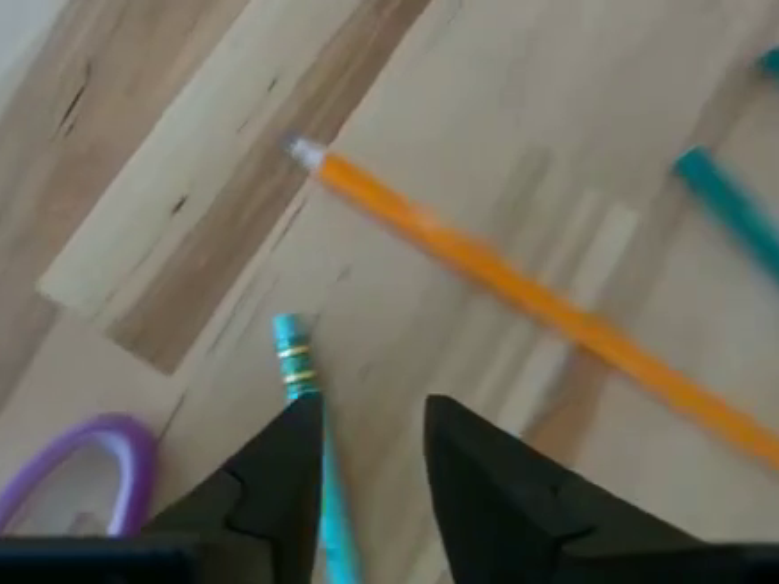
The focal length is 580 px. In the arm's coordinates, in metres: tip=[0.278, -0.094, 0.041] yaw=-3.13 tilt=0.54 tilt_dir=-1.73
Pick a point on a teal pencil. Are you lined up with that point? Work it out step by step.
Teal pencil: at (293, 340)
Spot straight below the gripper: (352, 428)
Error right in the image ≈ -0.016 m
Error up in the image ≈ 0.023 m
Image right, in the arm's axes = (cos(yaw), sin(yaw)) = (cos(-3.13), sin(-3.13)) = (-1.000, -0.012)
Image up, in the arm's axes = (-sin(yaw), cos(yaw)) = (0.012, -1.000)
Move = error right * image right + error up * image up = -0.016 * (-1.000, -0.012) + 0.023 * (0.012, -1.000) = (0.016, -0.023) m
Goal = tip + move = (0.278, -0.094) + (0.016, -0.023) = (0.294, -0.117) m
Distance to move = sqrt(0.016^2 + (-0.023)^2) = 0.028 m
Lined up (within 0.02 m)? 0.028 >= 0.02, so no
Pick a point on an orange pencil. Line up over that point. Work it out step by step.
Orange pencil: at (459, 250)
Spot straight below the gripper: (352, 428)
Error right in the image ≈ 0.030 m
Error up in the image ≈ 0.049 m
Image right, in the arm's axes = (cos(yaw), sin(yaw)) = (cos(-3.13), sin(-3.13)) = (-1.000, -0.012)
Image up, in the arm's axes = (-sin(yaw), cos(yaw)) = (0.012, -1.000)
Move = error right * image right + error up * image up = 0.030 * (-1.000, -0.012) + 0.049 * (0.012, -1.000) = (-0.029, -0.049) m
Goal = tip + move = (0.278, -0.094) + (-0.029, -0.049) = (0.249, -0.143) m
Distance to move = sqrt((-0.029)^2 + (-0.049)^2) = 0.057 m
Lined up before the move (within 0.02 m)? 0.057 >= 0.02, so no
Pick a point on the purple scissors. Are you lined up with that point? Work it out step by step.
Purple scissors: at (109, 429)
Spot straight below the gripper: (352, 428)
Error right in the image ≈ -0.063 m
Error up in the image ≈ -0.001 m
Image right, in the arm's axes = (cos(yaw), sin(yaw)) = (cos(-3.13), sin(-3.13)) = (-1.000, -0.012)
Image up, in the arm's axes = (-sin(yaw), cos(yaw)) = (0.012, -1.000)
Move = error right * image right + error up * image up = -0.063 * (-1.000, -0.012) + (-0.001) * (0.012, -1.000) = (0.063, 0.002) m
Goal = tip + move = (0.278, -0.094) + (0.063, 0.002) = (0.341, -0.092) m
Distance to move = sqrt(0.063^2 + 0.002^2) = 0.063 m
Lined up (within 0.02 m)? 0.063 >= 0.02, so no
